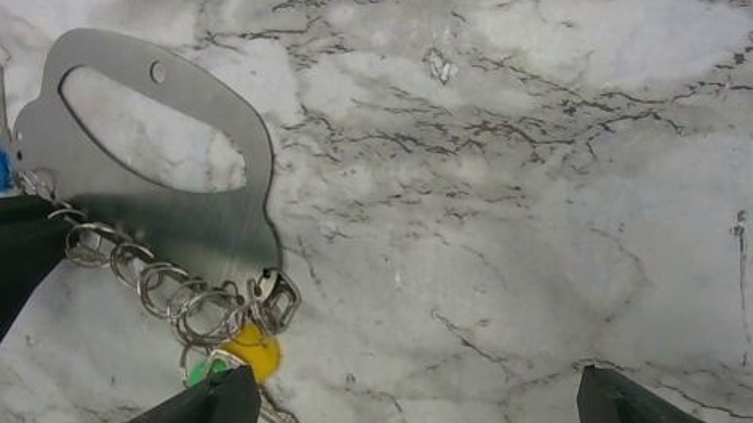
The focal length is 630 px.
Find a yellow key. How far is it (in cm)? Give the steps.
Pixel: (253, 348)
Endpoints: (238, 334), (275, 369)
Span in the image = √((275 - 238)² + (369 - 334)²) = 51 px
Actual span ≈ 2.1 cm
Depth = focal length · actual span / span in the image = 630 · 2.1 / 51 = 25.9 cm
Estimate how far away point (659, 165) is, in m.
0.173
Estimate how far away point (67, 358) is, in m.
0.304
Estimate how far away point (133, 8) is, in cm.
23.6
